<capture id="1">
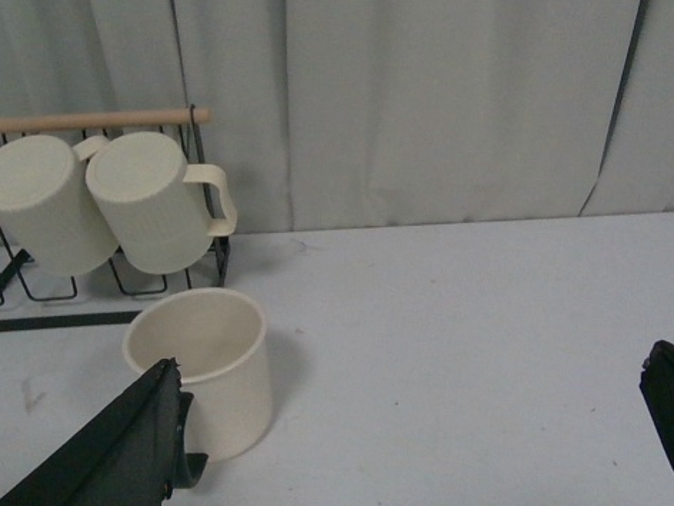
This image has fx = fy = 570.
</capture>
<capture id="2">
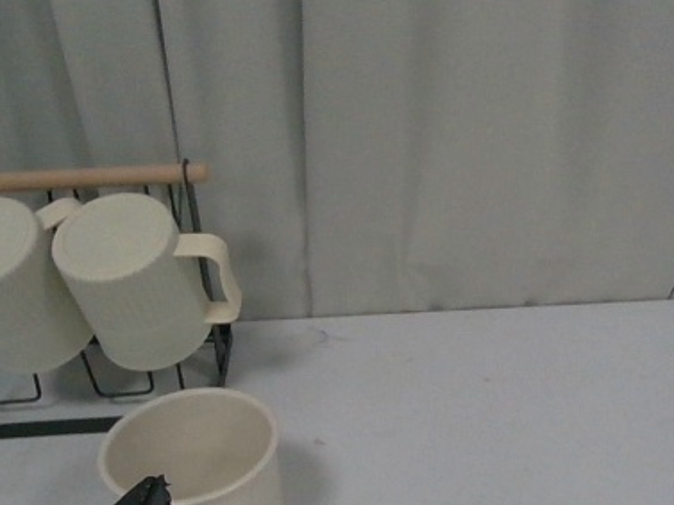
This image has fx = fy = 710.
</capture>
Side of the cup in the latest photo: left.
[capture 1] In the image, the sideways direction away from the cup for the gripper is right.
